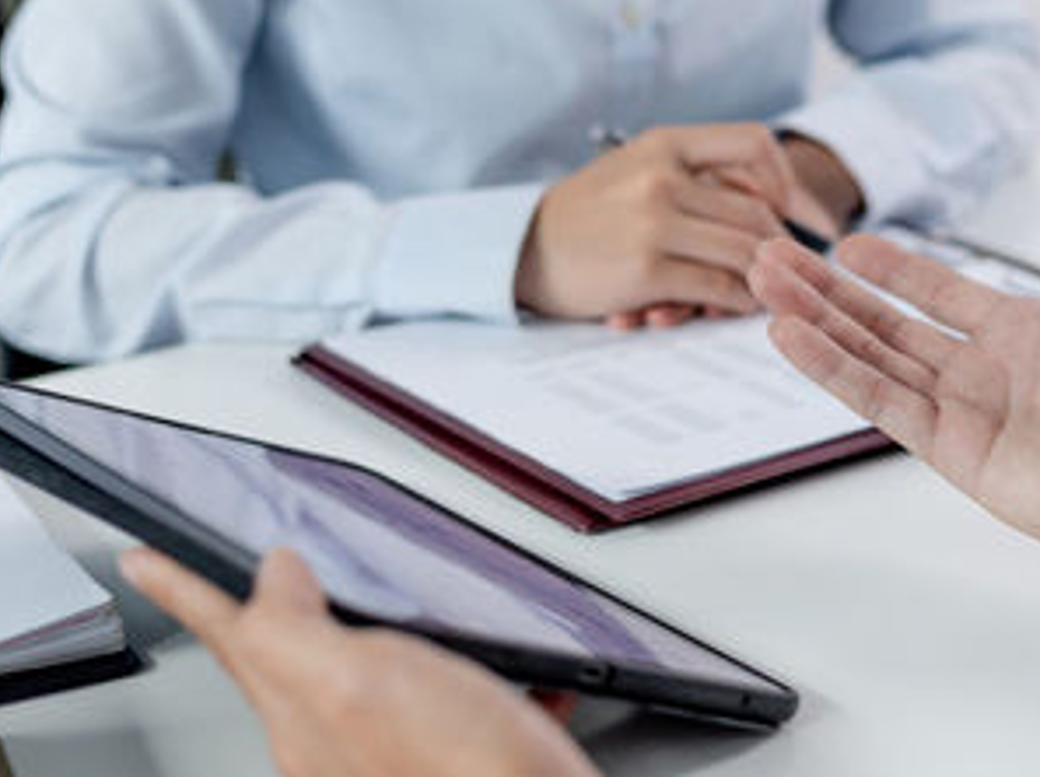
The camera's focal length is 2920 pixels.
Depth to the red folder at (x=541, y=477), please. Round it.
Around 112 cm.

